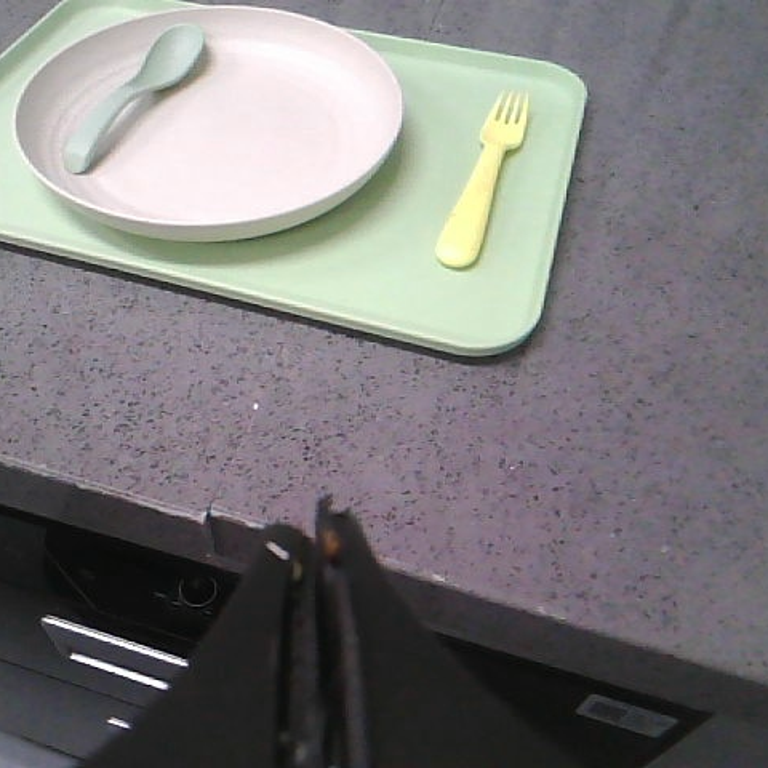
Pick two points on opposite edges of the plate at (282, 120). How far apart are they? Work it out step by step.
True size ≈ 21.8 cm
Edges: (15, 124), (400, 124)
Size in pixels = 400 − 15 = 385 px
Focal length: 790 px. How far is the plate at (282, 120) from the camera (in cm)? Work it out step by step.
Depth = focal length × true size ÷ size in pixels = 790 × 21.8 ÷ 385 = 44.7 cm
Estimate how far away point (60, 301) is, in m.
0.40
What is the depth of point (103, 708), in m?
0.73
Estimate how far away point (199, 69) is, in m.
0.52
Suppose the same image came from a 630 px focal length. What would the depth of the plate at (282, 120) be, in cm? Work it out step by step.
Depth = focal length × true size ÷ size in pixels = 630 × 21.8 ÷ 385 = 35.7 cm
